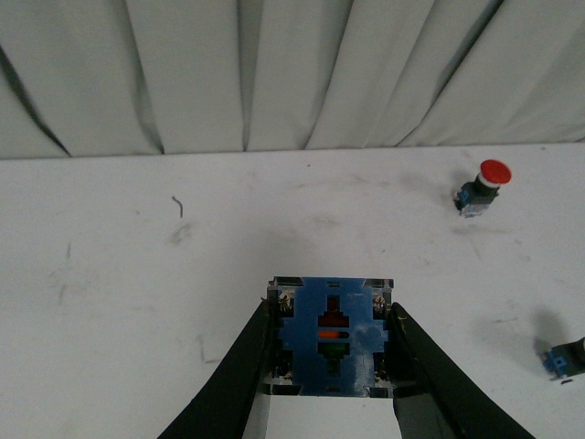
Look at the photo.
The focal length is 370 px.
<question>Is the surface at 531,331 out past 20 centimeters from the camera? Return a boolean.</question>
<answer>true</answer>
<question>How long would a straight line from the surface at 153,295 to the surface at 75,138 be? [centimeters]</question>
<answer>21.8</answer>
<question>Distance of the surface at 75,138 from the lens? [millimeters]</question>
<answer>433</answer>
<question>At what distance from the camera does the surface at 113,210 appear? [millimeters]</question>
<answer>434</answer>
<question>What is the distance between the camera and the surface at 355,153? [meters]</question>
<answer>0.533</answer>
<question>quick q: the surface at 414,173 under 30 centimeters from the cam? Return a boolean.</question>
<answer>false</answer>
